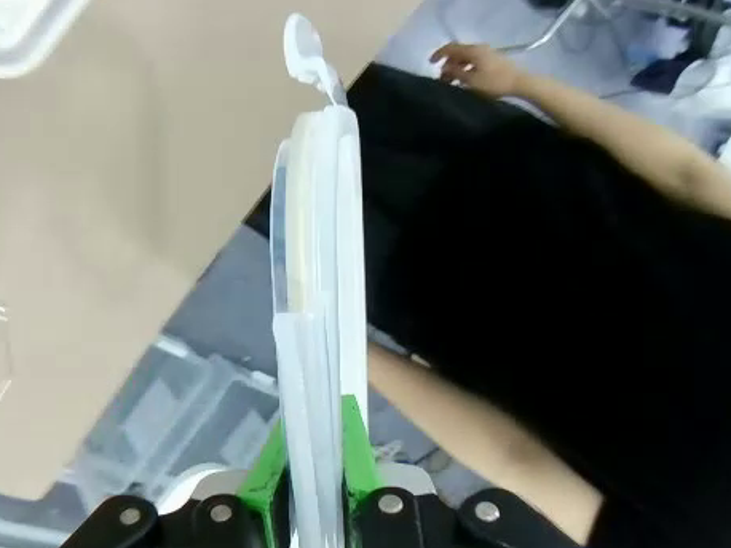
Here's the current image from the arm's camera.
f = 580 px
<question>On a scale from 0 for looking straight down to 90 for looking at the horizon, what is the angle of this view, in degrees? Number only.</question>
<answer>49</answer>
